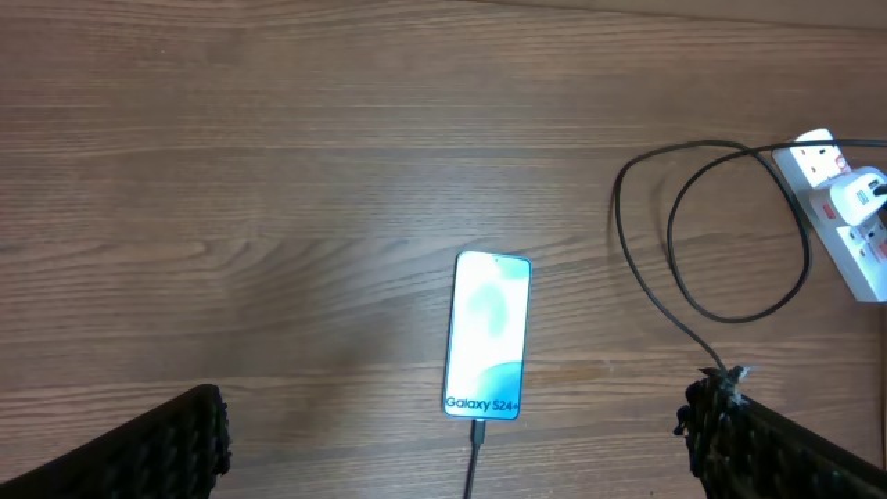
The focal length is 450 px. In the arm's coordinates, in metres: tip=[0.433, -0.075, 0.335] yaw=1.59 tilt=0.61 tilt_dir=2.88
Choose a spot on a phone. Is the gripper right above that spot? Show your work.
Phone: pixel (491, 290)
Going straight down, the gripper lands at: (373, 328)
Error right in the picture ≈ 0.113 m
Error up in the picture ≈ 0.038 m
Picture right, in the arm's axes = (cos(yaw), sin(yaw)) = (cos(1.59), sin(1.59)) = (-0.019, 1.000)
Picture up, in the arm's axes = (-sin(yaw), cos(yaw)) = (-1.000, -0.019)
Move = error right × picture right + error up × picture up = 0.113 × (-0.019, 1.000) + 0.038 × (-1.000, -0.019) = (-0.040, 0.112) m
Target = tip + move = (0.433, -0.075) + (-0.040, 0.112) = (0.393, 0.037) m
Distance to move = √((-0.040)² + 0.112²) = 0.119 m
Lined up (within 0.02 m)? 0.119 ≥ 0.02, so no
